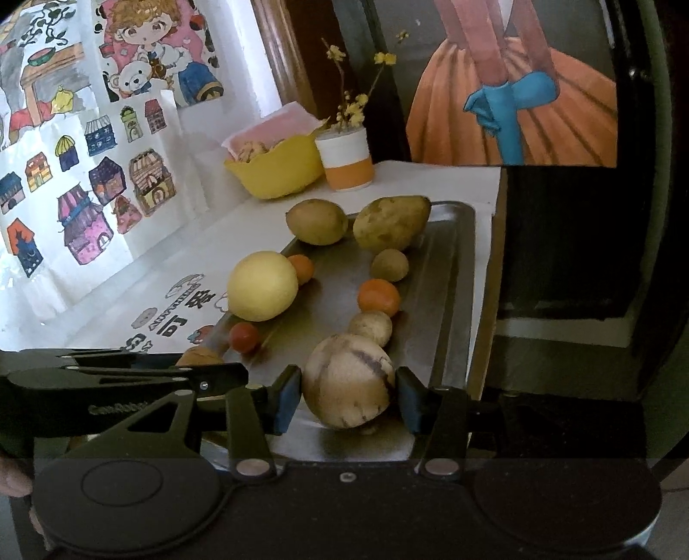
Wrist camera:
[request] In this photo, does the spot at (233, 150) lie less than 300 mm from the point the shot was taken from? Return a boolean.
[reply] False
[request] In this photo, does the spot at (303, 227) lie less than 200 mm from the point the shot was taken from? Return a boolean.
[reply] False
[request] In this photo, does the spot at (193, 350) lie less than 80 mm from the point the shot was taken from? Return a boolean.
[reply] False
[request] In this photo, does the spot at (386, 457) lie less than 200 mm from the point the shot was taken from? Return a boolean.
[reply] True
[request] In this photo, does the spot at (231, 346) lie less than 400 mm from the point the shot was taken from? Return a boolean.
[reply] True
